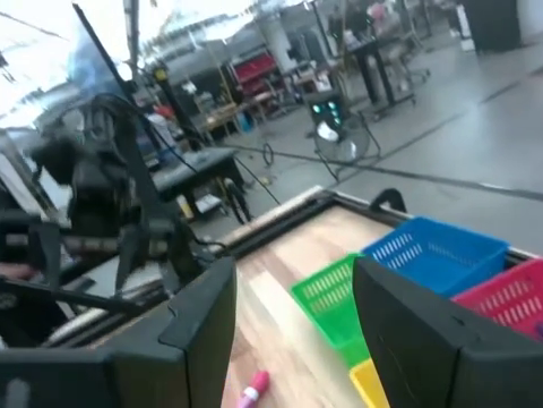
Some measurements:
If I'm looking through this camera, how far away is the surface at [396, 87]?
4.70 m
please estimate depth for the surface at [317, 59]
4.69 m
From where the camera stands, is the surface at [539, 181] or the surface at [167, 162] closer?
The surface at [167, 162]
At what distance from the camera does the surface at [60, 340] appear?
0.75 m
